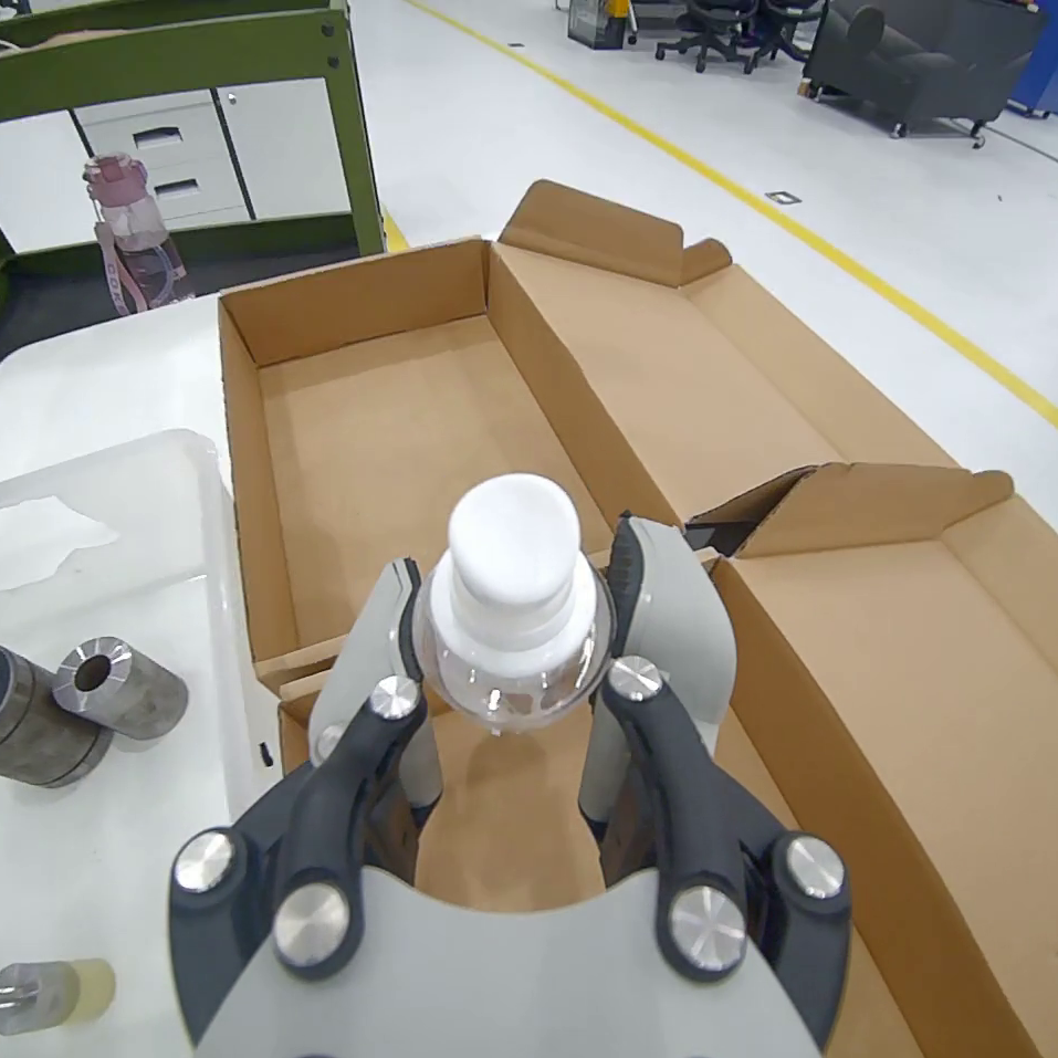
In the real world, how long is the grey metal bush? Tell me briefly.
Somewhere around 61 mm.
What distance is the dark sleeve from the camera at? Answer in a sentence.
Its depth is about 217 mm.
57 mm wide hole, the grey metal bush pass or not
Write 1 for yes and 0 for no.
1
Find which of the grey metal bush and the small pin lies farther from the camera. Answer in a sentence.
It would be the grey metal bush.
